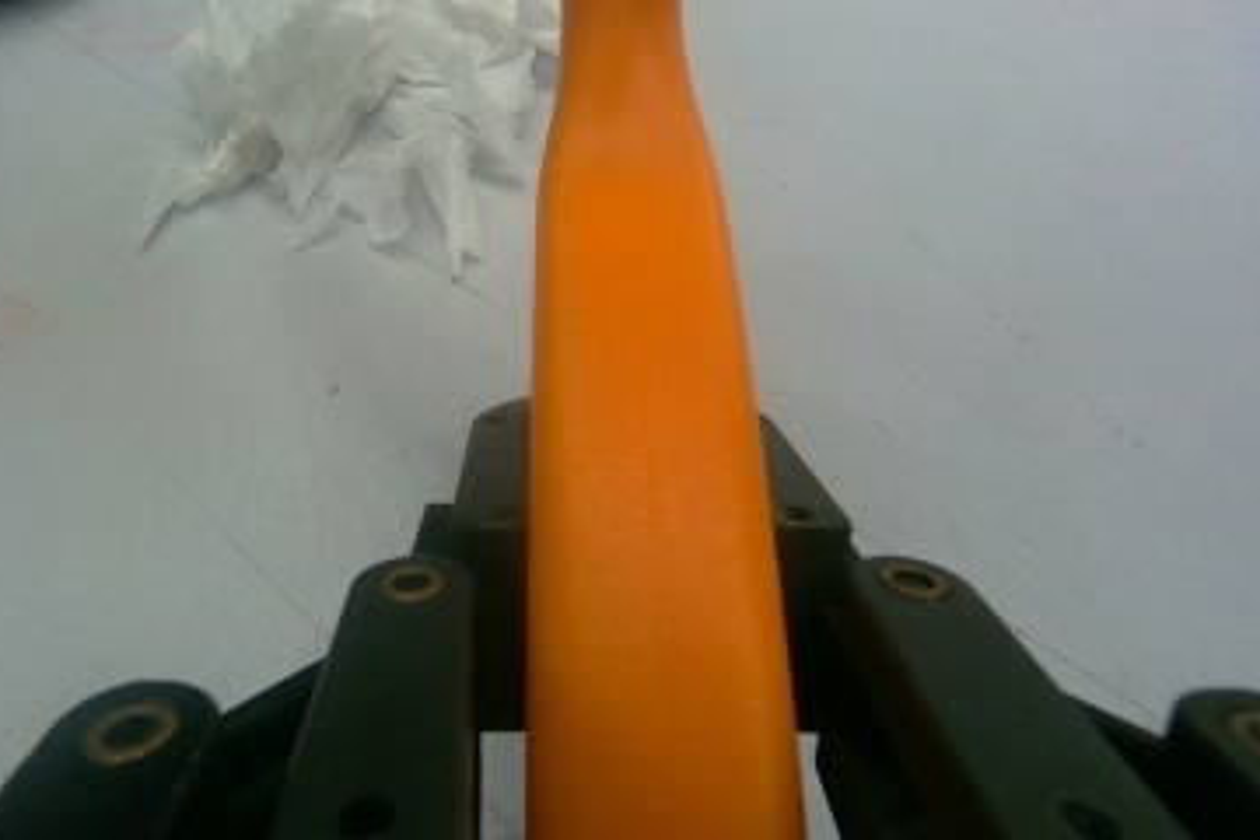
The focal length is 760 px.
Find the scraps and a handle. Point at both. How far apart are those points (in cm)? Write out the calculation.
Scraps: at (351, 106), depth ~ 24.4 cm
Handle: at (645, 435), depth ~ 7.9 cm
Gap in the image plane ~ 12.6 cm
Depth gap = 24.4 - 7.9 = 16.5 cm
Distance = sqrt(gap in the image plane**2 + depth gap**2) = sqrt(12.6**2 + 16.5**2) = 20.8 cm
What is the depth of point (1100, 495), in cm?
16.5
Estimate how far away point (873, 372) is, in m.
0.188
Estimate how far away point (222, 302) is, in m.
0.226
